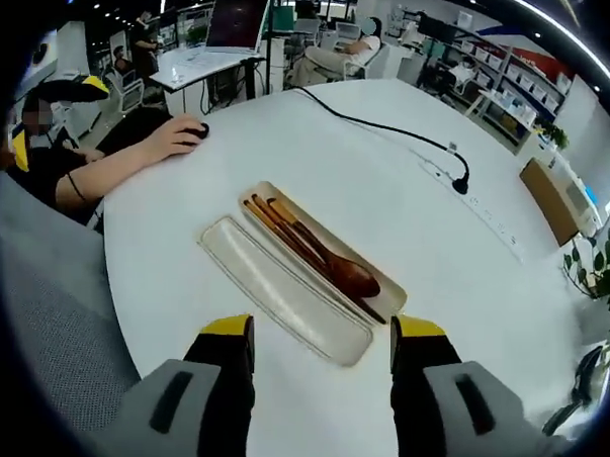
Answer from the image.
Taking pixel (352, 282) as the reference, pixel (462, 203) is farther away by 100 millimeters.
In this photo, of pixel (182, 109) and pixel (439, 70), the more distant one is pixel (439, 70).
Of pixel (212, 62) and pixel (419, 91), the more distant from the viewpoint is pixel (419, 91).
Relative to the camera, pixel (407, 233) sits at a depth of 278 millimeters.
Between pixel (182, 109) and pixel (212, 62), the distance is 1571 millimeters.
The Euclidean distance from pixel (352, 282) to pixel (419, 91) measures 935 millimeters.
